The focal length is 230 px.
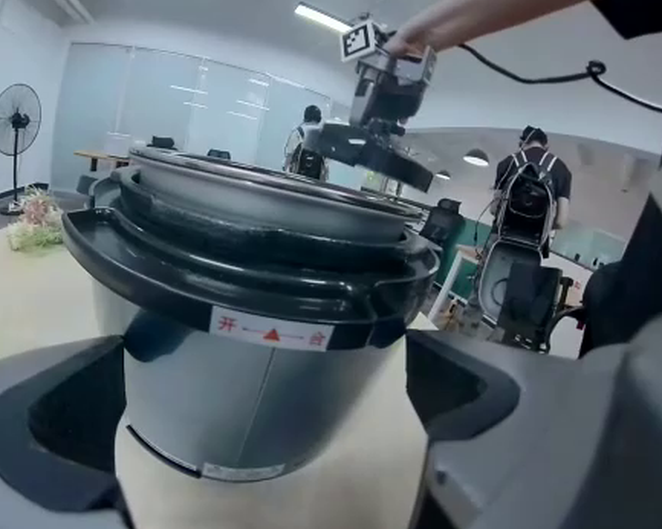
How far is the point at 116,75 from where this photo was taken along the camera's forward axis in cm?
169.5

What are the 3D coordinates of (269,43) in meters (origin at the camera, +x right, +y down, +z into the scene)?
(-0.812, -3.625, 2.661)

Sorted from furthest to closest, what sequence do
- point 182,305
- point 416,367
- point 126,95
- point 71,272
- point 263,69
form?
1. point 263,69
2. point 126,95
3. point 71,272
4. point 416,367
5. point 182,305

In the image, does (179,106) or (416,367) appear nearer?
(416,367)

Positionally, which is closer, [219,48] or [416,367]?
[416,367]

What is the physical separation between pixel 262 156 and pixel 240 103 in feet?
3.171

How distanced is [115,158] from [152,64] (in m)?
1.925

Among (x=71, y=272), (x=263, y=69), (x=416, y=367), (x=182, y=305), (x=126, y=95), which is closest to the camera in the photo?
(x=182, y=305)

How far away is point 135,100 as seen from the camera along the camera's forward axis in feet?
6.637

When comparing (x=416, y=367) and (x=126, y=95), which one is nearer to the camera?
(x=416, y=367)

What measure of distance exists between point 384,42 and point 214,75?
12.503ft

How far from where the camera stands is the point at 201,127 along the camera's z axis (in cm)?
274.6

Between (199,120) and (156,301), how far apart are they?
12.795ft

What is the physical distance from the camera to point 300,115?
3500mm

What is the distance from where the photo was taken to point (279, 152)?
3.586 m

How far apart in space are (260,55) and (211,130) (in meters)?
1.547

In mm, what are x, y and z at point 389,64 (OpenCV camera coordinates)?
(107, -299, 282)

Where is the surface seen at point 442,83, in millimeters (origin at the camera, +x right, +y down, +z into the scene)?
(1978, -2801, 3013)

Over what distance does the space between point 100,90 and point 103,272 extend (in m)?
4.306

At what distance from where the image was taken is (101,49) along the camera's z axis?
1.352 metres

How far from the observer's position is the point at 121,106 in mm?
1946

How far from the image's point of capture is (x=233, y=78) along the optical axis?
2.661 meters

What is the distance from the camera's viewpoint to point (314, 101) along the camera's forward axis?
3515 mm
